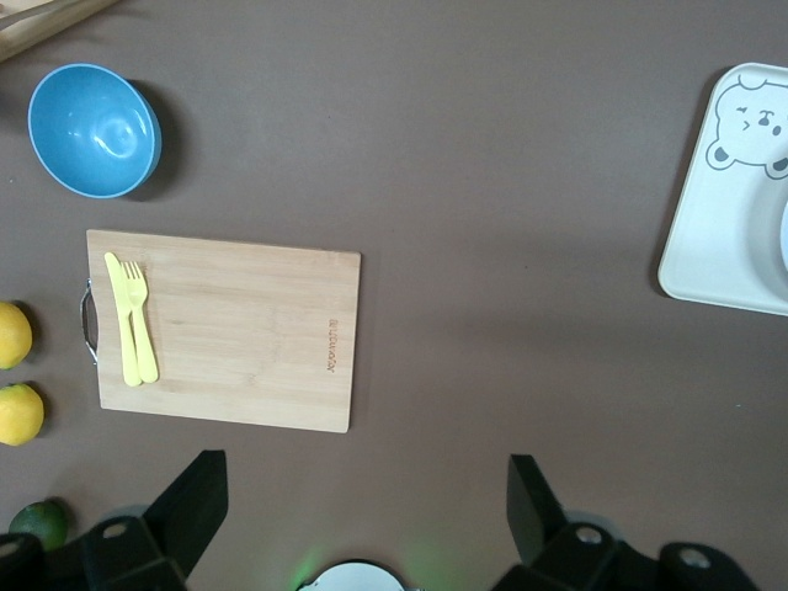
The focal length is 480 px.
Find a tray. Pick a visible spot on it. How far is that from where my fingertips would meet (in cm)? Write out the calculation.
Where the fingertips would meet: at (367, 481), depth ~ 16.4 cm
Tray: at (720, 257), depth ~ 56.9 cm
Ahead = object depth - fingertip depth = 56.9 - 16.4 = 40.5 cm
Right of the fingertips ~ 39.9 cm
Down from the fingertips ~ -11.4 cm
Total distance = sqrt(ahead**2 + right**2 + down**2) = sqrt(40.5**2 + 39.9**2 + (-11.4)**2) = 58.0 cm
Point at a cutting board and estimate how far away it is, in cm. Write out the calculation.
Location: (253, 320)
Opposite edges: (96, 320), (353, 343)
Size in pixels = sqrt((353 - 96)**2 + (343 - 320)**2) = 258 px
Real size ~ 32.6 cm
Distance = focal length * real size / size in pixels = 480 * 32.6 / 258 = 60.7 cm
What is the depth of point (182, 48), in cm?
52.8
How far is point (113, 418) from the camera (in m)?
0.643
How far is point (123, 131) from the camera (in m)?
0.538
